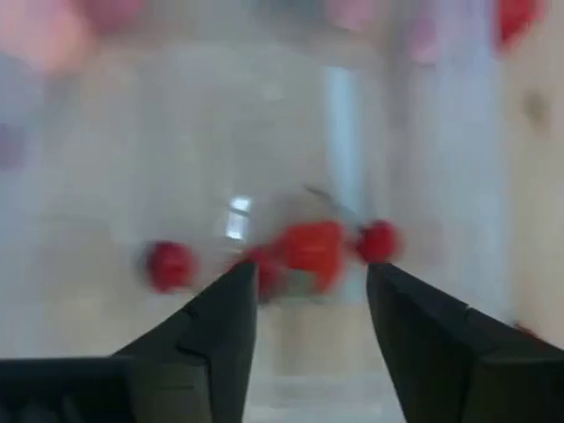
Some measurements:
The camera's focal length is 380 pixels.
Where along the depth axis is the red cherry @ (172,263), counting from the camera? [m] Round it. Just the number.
0.19
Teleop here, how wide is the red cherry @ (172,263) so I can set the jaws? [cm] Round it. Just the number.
2
